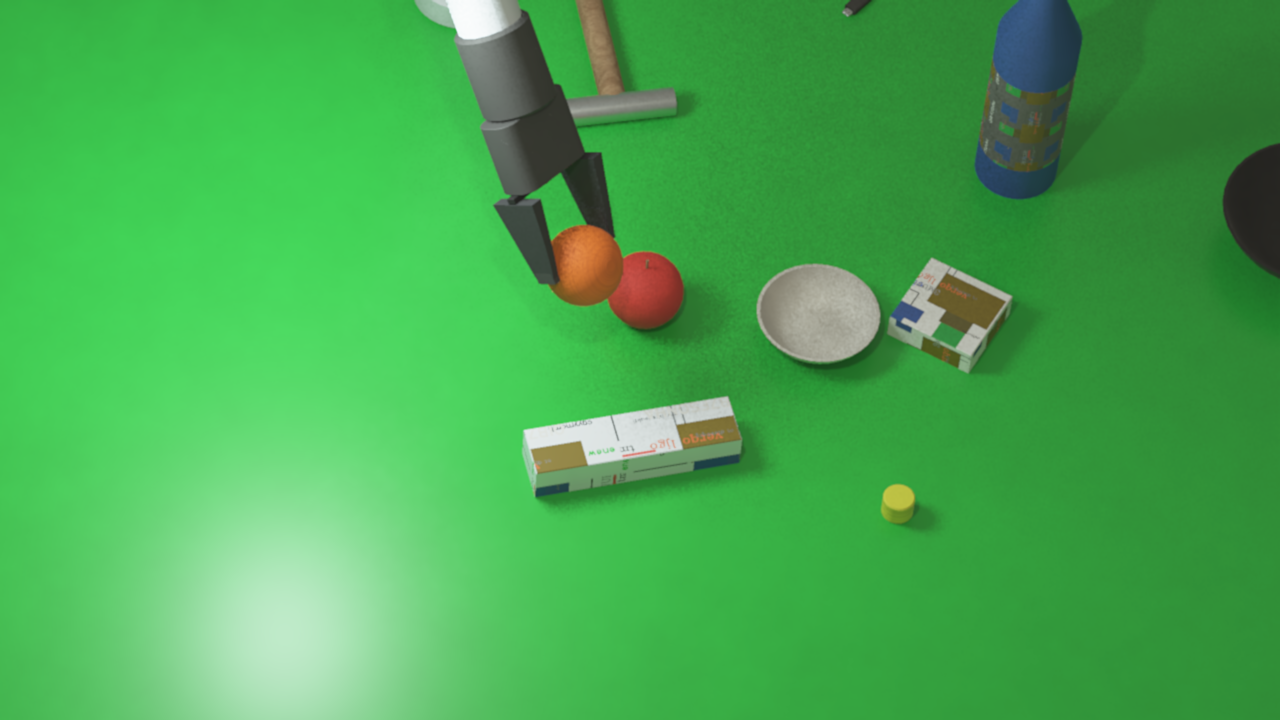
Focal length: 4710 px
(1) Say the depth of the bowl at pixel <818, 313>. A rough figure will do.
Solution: ~4.2 m
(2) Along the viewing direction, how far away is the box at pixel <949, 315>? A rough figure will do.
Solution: ~4.2 m
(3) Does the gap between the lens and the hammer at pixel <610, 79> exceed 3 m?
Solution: Yes
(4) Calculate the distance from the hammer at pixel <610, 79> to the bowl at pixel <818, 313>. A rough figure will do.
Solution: ~0.3 m
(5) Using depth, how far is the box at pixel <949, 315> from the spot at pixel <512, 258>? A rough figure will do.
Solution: ~0.4 m
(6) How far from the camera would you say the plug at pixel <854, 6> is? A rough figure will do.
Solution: ~4.4 m
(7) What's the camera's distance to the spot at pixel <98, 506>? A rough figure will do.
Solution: ~4.1 m
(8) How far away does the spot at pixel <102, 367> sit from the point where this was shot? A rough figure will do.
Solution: ~4.2 m
